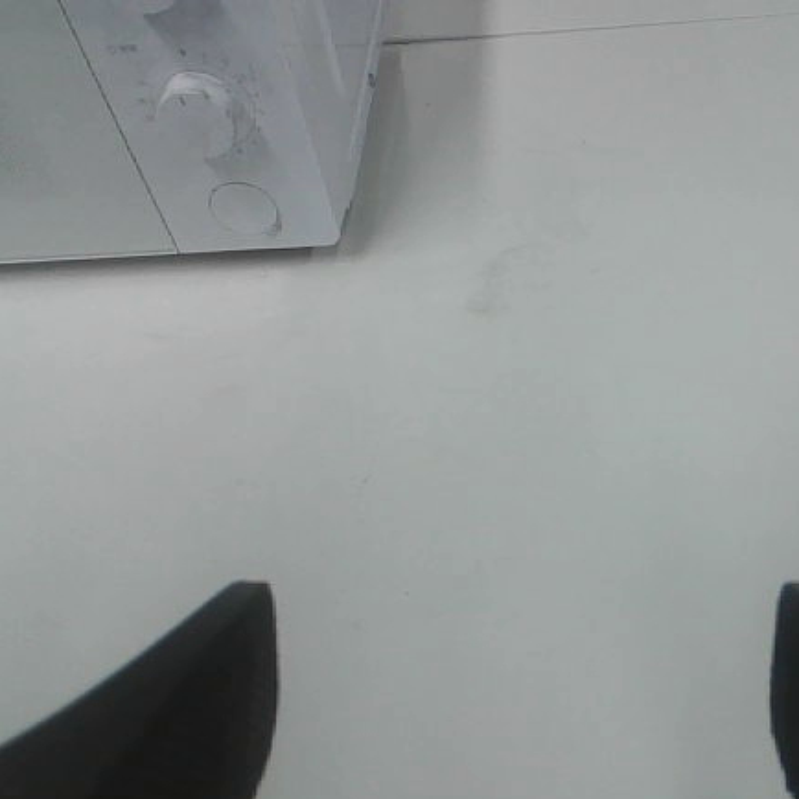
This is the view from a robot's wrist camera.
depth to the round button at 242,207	0.500m.
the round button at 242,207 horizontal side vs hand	Left.
